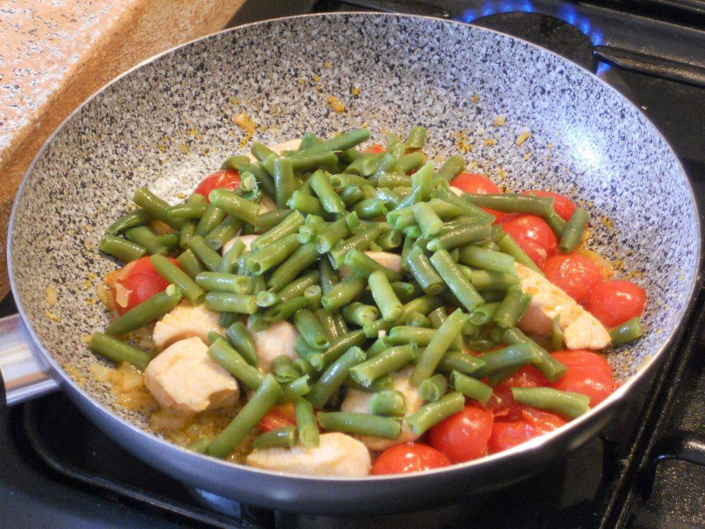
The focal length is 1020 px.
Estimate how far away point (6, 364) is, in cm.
39.3
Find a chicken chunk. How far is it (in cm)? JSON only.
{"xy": [317, 459], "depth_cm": 38.2}
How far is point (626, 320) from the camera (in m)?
0.44
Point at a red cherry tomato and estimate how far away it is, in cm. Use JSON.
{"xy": [408, 459], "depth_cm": 39.1}
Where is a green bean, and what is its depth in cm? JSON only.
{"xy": [246, 418], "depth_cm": 39.5}
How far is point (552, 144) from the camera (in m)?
0.52
